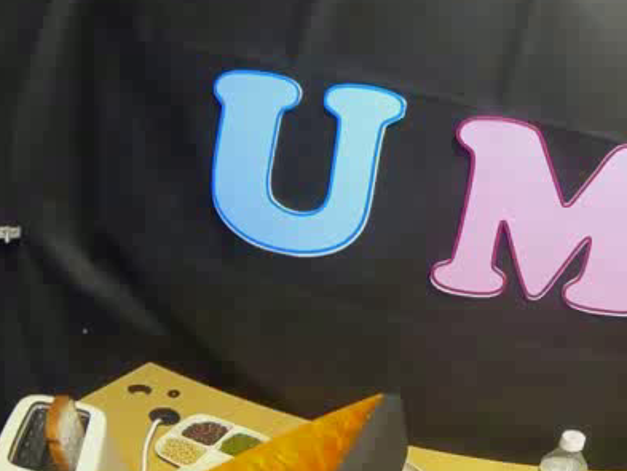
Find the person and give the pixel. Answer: Not in view
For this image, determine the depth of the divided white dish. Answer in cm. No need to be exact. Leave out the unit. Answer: 80
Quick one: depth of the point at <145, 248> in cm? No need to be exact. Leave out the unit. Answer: 104
